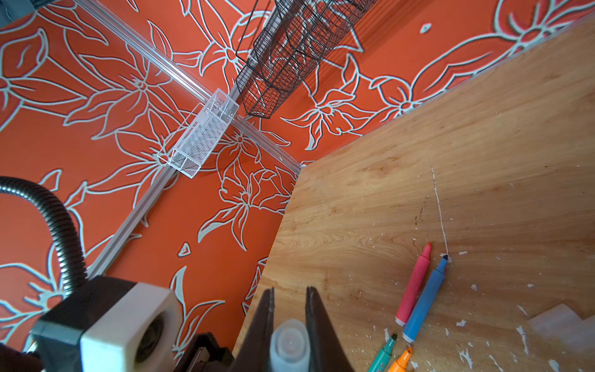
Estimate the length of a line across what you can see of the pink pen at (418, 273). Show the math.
Physical size ≈ 12.2 cm
Edges: (399, 324), (430, 243)
Size in the image = √((430 − 399)² + (324 − 243)²) = 87 px
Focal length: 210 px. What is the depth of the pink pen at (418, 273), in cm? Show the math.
Depth = focal length × physical size / size in the image = 210 × 12.2 / 87 = 29.4 cm
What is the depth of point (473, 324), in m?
0.25
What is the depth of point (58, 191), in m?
0.53
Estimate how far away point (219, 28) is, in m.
0.58
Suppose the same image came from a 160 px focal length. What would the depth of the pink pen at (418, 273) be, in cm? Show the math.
Depth = focal length × physical size / size in the image = 160 × 12.2 / 87 = 22.4 cm
